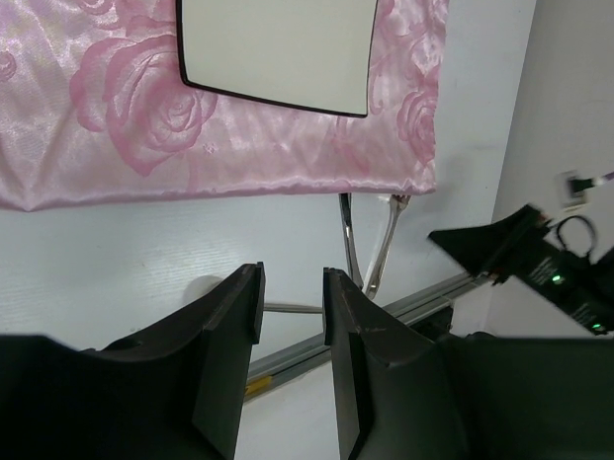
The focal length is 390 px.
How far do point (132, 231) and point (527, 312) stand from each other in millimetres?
824

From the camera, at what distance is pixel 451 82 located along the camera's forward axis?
563 mm

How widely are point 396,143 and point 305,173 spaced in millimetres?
158

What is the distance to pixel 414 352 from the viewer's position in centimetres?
7.0

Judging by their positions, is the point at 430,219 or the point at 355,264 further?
the point at 430,219

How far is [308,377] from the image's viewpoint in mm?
506

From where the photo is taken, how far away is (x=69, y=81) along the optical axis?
10.00 inches

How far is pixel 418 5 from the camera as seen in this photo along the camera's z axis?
0.459 metres

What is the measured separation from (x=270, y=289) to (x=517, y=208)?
626 millimetres

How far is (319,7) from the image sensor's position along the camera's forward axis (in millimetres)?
356

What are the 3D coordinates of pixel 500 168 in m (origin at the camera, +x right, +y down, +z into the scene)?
(0.380, -0.121, 0.757)

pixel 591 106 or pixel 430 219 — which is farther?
pixel 591 106

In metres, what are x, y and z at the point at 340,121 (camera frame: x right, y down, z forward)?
(0.036, -0.117, 0.419)

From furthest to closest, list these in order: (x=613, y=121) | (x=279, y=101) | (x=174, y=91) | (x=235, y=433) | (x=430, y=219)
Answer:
1. (x=613, y=121)
2. (x=430, y=219)
3. (x=279, y=101)
4. (x=174, y=91)
5. (x=235, y=433)

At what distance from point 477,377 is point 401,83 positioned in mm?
496

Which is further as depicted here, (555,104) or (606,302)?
(555,104)

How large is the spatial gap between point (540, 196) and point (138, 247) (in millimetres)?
768

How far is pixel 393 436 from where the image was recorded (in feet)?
0.177

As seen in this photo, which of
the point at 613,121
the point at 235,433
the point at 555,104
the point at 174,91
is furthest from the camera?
the point at 555,104

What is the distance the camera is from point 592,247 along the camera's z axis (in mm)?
738

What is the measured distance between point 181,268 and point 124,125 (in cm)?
13.2

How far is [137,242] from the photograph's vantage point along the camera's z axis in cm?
31.6

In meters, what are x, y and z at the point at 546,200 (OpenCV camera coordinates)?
(0.479, -0.059, 0.772)
